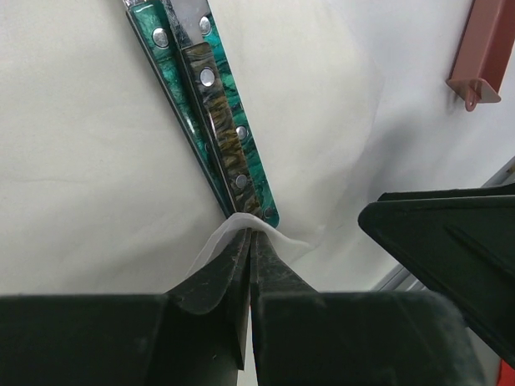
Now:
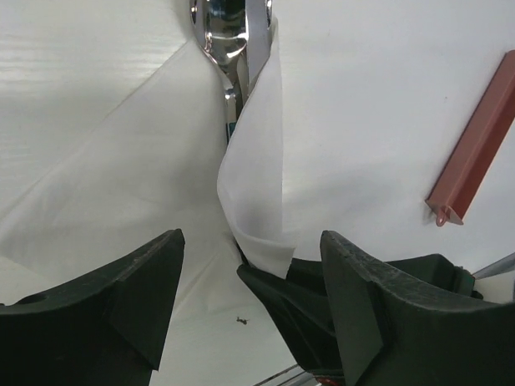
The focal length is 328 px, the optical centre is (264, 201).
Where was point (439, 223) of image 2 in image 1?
[469, 107]
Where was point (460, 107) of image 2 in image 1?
out of view
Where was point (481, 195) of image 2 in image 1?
[509, 60]
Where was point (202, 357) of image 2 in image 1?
hidden
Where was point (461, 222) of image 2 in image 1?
[497, 98]
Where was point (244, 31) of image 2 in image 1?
out of view
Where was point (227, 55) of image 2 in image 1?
out of view
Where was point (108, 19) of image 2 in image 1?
out of view
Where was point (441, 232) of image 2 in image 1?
[472, 119]
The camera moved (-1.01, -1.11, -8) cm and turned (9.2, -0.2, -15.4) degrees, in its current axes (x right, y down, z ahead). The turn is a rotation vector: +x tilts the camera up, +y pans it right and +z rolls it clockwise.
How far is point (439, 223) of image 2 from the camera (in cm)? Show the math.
Same point in image 1: (469, 107)
Lens distortion: small
Without the rotation = (469, 107) rotated by (-9.2, 0.2, 15.4) degrees = (477, 217)
Disparity in x = 477 − 439 = 38 px
Pixels from centre = 477 − 264 = 213 px
Depth = (focal length × move right − pixels from centre × move ahead) ÷ disparity = (328 × (-1.01) − 213 × (-8)) ÷ 38 = (-331.28 − (-1704)) ÷ 38 = 1372.72 ÷ 38 = 36.1 cm
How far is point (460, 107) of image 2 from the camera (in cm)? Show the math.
Same point in image 1: out of view, so can't triangulate
Estimated depth ≈ 34.3 cm
